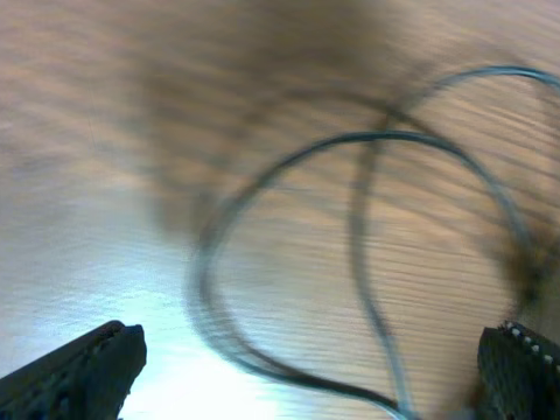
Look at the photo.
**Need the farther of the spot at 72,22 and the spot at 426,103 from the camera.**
Looks like the spot at 426,103.

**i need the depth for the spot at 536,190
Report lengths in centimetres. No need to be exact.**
Looks like 23 cm.

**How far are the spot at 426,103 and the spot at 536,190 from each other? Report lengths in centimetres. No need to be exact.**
About 10 cm, straight-line.

